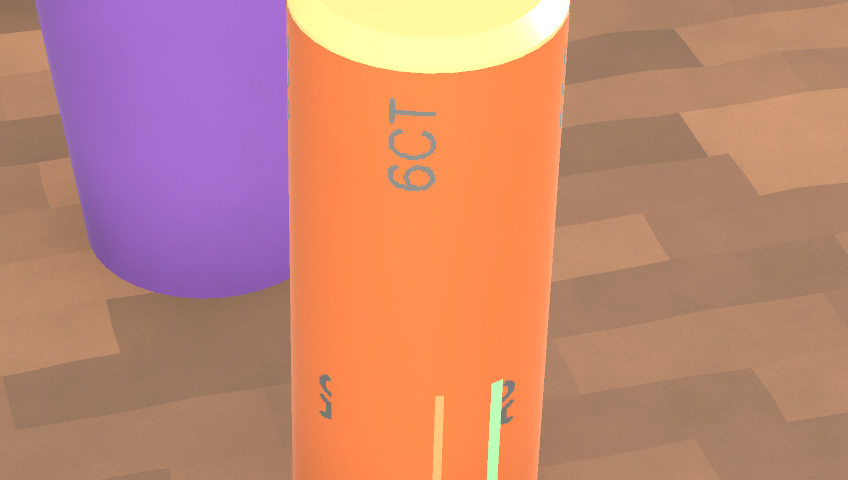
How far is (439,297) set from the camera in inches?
17.92

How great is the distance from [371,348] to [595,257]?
0.468 feet

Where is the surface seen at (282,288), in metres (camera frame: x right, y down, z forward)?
(-0.035, 0.012, 0.583)

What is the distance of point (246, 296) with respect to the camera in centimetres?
58.0

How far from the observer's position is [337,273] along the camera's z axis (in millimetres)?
459

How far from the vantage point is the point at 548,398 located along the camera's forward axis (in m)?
0.552

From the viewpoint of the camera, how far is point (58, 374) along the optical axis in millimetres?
555

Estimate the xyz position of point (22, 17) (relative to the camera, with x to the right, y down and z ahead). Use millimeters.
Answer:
(-115, -64, 681)

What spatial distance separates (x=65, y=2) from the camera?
1.739 ft

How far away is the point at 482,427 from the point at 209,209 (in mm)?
111

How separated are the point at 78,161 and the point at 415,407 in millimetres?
137

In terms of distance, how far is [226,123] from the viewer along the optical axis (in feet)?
1.778

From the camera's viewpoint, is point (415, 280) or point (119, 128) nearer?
point (415, 280)

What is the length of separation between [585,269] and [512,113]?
6.33 inches

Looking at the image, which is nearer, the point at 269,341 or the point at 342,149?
the point at 342,149

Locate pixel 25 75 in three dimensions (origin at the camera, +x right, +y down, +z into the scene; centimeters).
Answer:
(-11.0, -4.5, 65.6)

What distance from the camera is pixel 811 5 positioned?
2.283 ft

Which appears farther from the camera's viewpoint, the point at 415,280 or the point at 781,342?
the point at 781,342

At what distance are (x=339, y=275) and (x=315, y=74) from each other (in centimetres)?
4.4

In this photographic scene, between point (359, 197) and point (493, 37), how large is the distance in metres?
0.041

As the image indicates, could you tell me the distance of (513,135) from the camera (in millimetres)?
439
